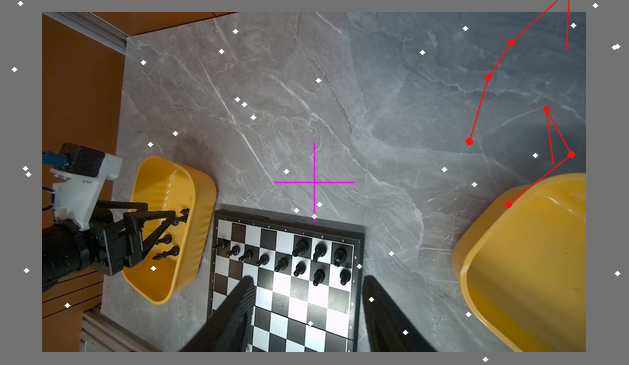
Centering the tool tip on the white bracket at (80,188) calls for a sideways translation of 0.262 m left.
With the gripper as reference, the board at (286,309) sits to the left.
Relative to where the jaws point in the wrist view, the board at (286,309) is 0.236 m down.
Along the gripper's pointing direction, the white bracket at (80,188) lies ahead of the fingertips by 0.133 m.
